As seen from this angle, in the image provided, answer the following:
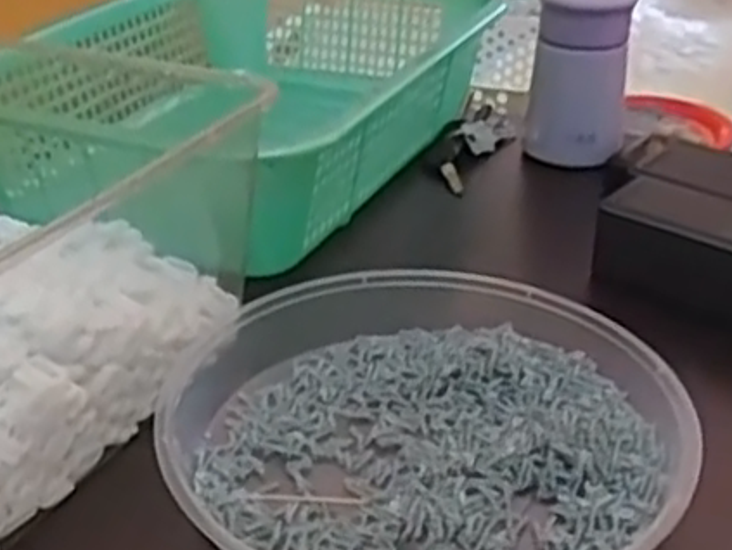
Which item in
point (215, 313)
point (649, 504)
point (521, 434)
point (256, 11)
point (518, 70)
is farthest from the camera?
point (518, 70)

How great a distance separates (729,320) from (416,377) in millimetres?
184

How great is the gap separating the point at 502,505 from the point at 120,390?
0.182m

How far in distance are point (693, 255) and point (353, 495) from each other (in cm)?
24.8

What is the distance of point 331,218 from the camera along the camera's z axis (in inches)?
26.31

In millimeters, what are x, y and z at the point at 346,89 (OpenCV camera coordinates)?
(-17, -163, 912)

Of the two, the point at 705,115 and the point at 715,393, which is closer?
the point at 715,393

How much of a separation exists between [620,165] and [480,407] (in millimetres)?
305

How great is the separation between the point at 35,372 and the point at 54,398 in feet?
0.071

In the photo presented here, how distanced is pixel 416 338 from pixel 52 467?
0.206 meters

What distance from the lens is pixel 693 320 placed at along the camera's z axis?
598mm

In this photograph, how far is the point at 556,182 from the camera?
0.795 meters

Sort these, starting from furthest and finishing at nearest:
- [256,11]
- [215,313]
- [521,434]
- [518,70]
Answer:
[518,70] > [256,11] > [215,313] > [521,434]

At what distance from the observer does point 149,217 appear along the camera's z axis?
0.620 meters

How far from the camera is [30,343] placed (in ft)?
1.481

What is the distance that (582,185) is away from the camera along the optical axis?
78.5 cm

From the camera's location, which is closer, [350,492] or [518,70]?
[350,492]

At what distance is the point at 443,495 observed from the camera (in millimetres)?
458

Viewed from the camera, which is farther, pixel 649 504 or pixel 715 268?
pixel 715 268

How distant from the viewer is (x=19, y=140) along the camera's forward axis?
647mm

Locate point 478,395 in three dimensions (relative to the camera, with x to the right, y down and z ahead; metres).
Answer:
(0.056, 0.060, 0.522)

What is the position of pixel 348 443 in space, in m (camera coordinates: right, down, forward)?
(-0.008, 0.081, 0.496)

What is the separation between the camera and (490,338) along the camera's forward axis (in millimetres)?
552
